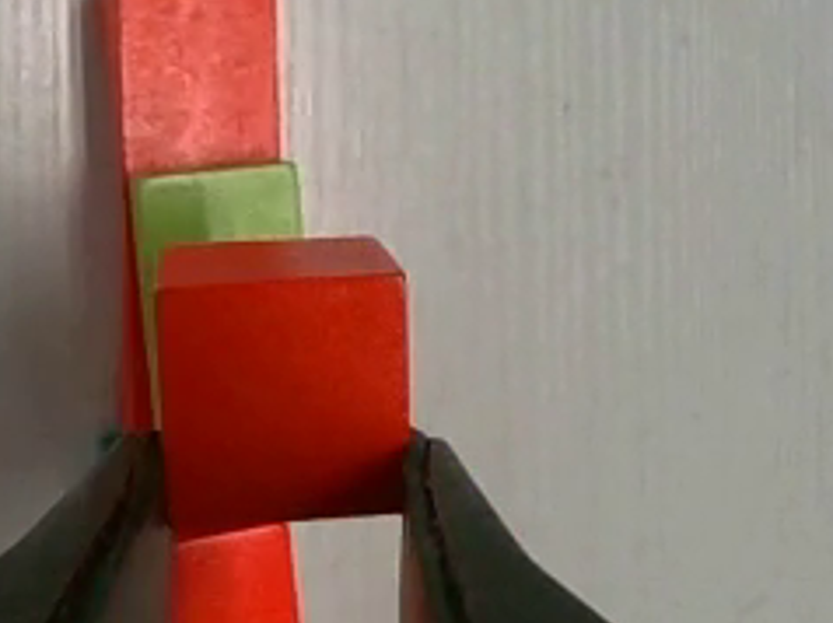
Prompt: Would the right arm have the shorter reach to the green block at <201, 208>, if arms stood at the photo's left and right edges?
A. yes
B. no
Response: B. no

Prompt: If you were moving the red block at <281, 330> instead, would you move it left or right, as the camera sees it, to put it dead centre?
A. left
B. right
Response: B. right

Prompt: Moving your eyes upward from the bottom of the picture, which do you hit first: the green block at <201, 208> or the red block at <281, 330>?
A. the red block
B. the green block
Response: A. the red block

